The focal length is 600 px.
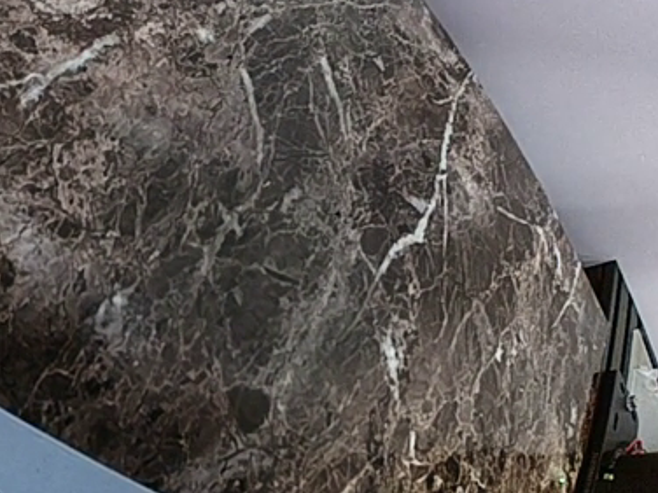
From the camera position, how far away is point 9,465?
0.347 ft

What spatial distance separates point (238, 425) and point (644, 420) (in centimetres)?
45.3

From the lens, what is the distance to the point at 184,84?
206 millimetres

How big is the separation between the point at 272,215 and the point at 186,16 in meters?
0.09

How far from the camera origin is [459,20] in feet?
1.43

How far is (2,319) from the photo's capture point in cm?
13.9

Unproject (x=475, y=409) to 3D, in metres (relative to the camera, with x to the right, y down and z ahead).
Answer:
(0.074, 0.079, 0.284)

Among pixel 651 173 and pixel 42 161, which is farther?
pixel 651 173

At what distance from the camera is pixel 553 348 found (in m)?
0.37

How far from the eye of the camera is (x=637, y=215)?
482mm

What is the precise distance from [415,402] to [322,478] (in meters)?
0.06

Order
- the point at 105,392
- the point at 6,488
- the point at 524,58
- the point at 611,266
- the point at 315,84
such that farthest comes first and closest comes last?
the point at 611,266, the point at 524,58, the point at 315,84, the point at 105,392, the point at 6,488

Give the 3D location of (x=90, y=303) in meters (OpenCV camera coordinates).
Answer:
(-0.067, 0.015, 0.159)

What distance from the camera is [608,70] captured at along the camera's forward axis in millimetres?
417

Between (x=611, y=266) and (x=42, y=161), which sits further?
(x=611, y=266)

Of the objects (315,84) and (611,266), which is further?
(611,266)

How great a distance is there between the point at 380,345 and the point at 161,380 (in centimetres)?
10.3

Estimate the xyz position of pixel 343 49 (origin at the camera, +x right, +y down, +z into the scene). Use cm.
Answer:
(0.9, -9.6, 28.4)

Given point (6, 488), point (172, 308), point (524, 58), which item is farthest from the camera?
point (524, 58)

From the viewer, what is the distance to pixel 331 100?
264mm

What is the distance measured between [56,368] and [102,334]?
17mm

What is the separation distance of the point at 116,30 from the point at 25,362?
0.12 metres

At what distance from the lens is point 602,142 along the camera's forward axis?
45.4cm
